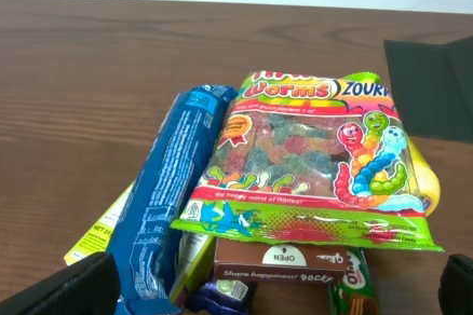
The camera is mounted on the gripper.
### If the robot grabbed at the view's centre and missed the blue snack packet at [143, 244], which way should the next attempt move, left or right?
left

### If you pull the blue snack packet at [143, 244] toward the centre of the photo, on which side of it are you, left or right?
right

